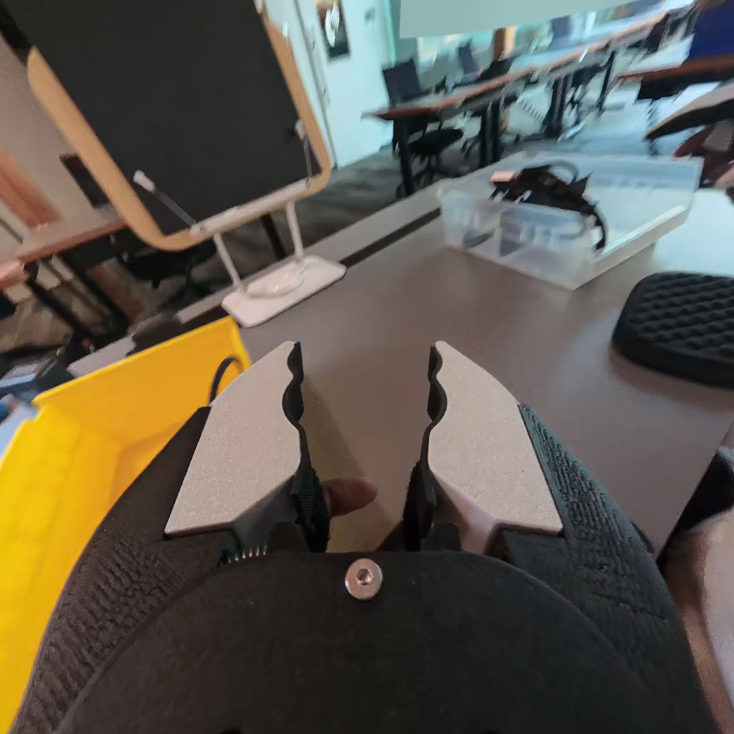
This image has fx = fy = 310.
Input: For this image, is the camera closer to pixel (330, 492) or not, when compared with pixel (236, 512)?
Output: no
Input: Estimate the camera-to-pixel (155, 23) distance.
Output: 0.388 m
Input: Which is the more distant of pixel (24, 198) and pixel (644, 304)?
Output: pixel (24, 198)
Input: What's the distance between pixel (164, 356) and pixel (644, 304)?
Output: 0.545 m
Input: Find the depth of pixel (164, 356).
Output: 0.346 m
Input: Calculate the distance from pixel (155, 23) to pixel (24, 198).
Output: 2.321 m
